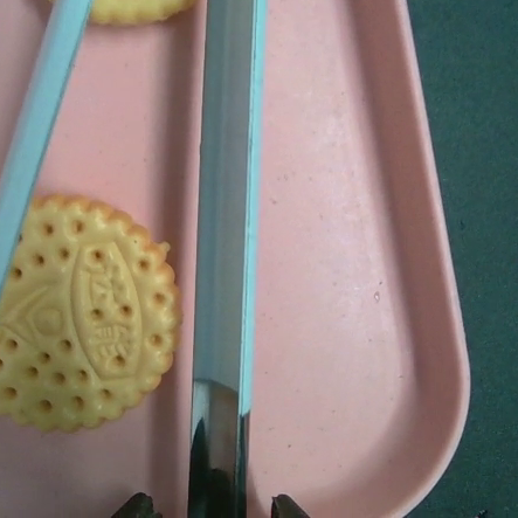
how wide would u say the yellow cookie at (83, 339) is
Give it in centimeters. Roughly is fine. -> About 4 centimeters
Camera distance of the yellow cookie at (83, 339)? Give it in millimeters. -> About 101 millimeters
